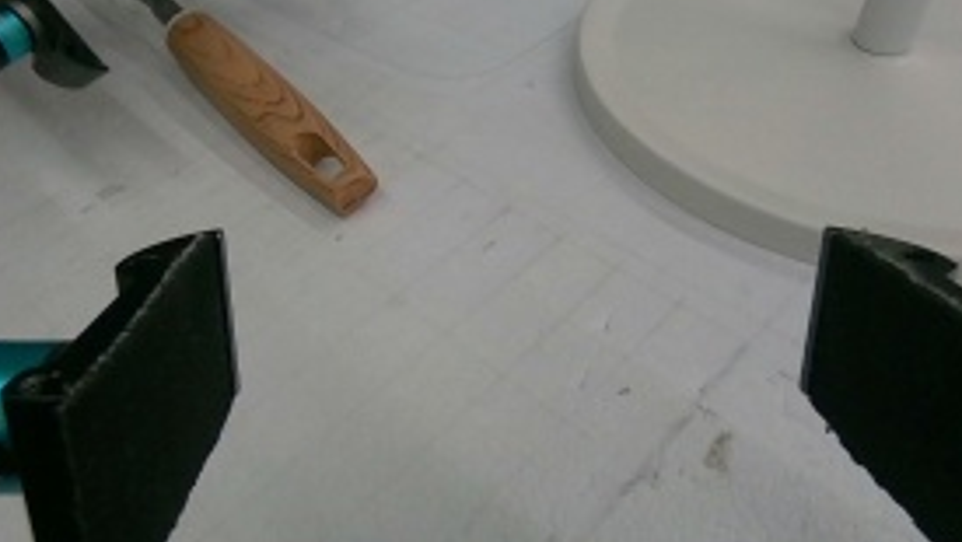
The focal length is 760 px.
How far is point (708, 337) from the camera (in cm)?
19.0
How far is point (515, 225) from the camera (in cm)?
22.4
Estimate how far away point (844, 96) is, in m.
0.239
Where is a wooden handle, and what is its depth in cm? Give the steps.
Location: (246, 89)
Endpoints: (243, 135), (293, 86)
Size in pixels = sqrt((293 - 243)**2 + (135 - 86)**2) = 70 px
Actual size ~ 2.3 cm
Distance from the camera = focal length * actual size / size in pixels = 760 * 2.3 / 70 = 25.0 cm
